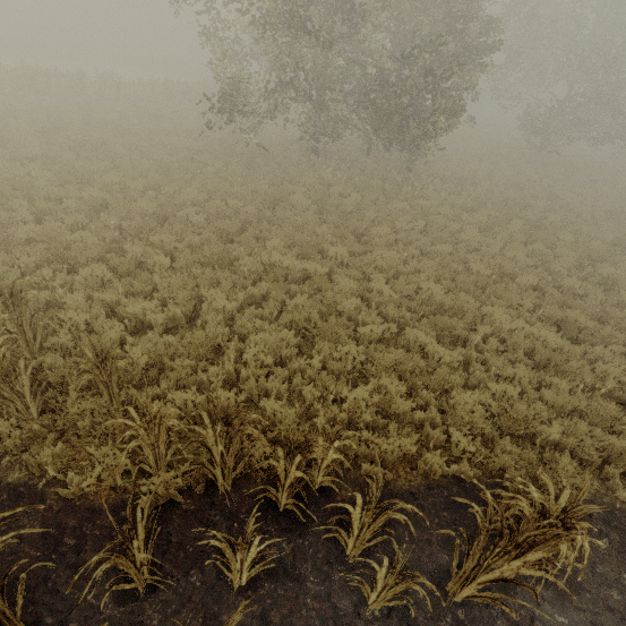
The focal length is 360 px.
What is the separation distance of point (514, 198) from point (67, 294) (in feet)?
62.8

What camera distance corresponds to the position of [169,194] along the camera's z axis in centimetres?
1238

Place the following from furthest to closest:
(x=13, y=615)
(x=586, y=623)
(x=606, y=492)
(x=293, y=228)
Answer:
(x=293, y=228)
(x=606, y=492)
(x=586, y=623)
(x=13, y=615)

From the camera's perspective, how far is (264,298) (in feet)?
27.5

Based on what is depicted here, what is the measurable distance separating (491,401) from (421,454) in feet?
5.48

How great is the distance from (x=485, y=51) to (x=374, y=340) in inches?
624

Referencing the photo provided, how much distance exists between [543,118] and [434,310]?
2738cm

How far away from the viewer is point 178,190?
12779mm

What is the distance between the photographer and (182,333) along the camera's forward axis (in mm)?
7089

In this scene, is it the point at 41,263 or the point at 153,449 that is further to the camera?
the point at 41,263

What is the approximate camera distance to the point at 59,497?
4.41m

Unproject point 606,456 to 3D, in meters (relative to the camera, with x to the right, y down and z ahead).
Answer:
(4.89, 2.40, 5.97)

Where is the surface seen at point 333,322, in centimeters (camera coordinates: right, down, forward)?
(39, 18, 693)

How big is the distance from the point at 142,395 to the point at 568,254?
13488 millimetres

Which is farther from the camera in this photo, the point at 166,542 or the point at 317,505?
the point at 317,505

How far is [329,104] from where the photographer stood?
1701cm

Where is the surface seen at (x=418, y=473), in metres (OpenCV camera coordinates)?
(1.55, 2.36, 5.28)

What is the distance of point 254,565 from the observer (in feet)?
13.4

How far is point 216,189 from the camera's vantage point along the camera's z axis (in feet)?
43.4

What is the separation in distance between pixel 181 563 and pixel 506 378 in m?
6.47

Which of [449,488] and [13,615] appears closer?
[13,615]

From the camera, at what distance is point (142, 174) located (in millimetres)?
14020

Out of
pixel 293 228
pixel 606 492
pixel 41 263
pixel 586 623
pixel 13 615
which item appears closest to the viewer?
pixel 13 615
